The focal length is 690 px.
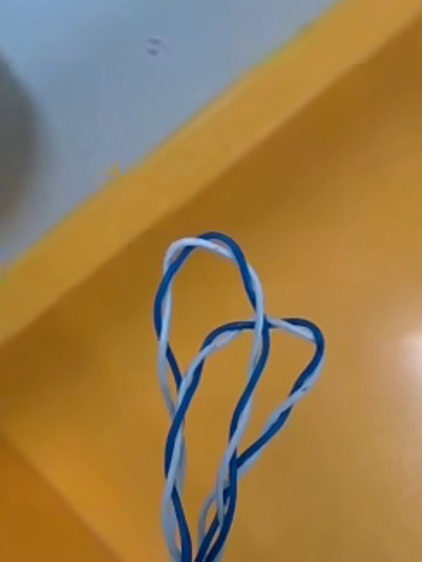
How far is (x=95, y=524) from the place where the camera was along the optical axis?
0.903 ft

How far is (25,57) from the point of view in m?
0.24

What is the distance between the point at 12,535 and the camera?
0.756 feet

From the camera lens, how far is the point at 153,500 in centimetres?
27.5

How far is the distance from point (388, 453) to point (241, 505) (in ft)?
0.21

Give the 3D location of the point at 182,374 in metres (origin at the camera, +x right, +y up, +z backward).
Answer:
(-0.011, -0.036, -0.265)

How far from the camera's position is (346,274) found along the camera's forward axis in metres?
0.26

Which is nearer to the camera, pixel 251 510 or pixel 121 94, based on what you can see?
pixel 121 94

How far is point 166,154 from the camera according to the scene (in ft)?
0.60

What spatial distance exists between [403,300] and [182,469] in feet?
0.36

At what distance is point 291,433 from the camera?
274 mm

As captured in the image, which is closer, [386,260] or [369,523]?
[386,260]

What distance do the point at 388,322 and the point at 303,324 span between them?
1.33 inches

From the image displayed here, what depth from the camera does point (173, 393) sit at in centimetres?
26.7

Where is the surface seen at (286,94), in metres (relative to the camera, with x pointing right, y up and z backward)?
(0.020, 0.049, -0.182)

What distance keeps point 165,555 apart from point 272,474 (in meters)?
0.06

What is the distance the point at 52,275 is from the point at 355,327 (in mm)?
129

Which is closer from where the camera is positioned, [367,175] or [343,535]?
[367,175]

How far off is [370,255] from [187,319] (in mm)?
74

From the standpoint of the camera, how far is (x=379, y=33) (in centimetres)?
18.0

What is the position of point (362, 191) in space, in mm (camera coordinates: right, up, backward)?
(56, 33, -256)
